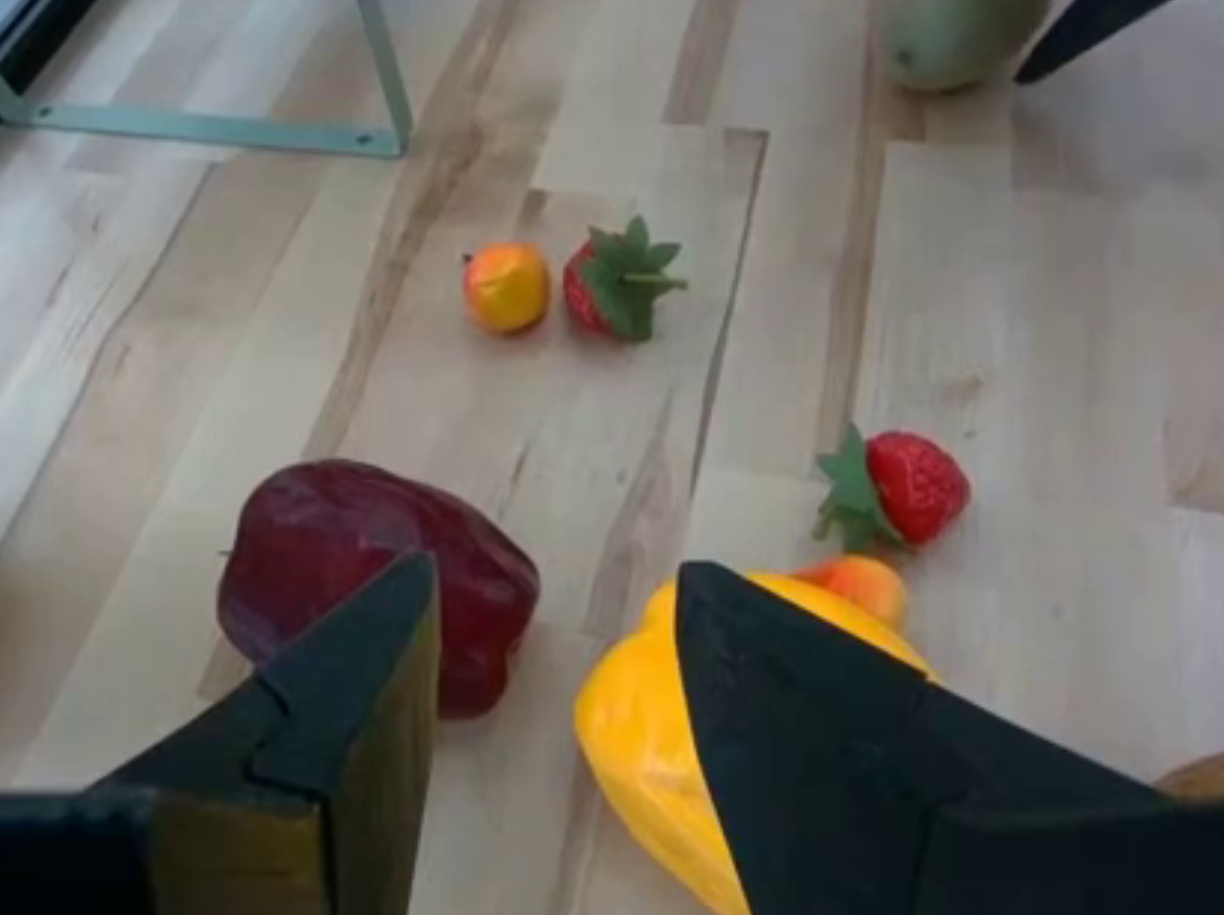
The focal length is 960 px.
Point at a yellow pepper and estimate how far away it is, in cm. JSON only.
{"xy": [629, 706], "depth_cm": 20.9}
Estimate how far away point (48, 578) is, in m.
0.319
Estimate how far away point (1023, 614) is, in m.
0.261
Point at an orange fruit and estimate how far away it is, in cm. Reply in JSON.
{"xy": [505, 273], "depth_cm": 32.6}
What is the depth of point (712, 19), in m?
0.417
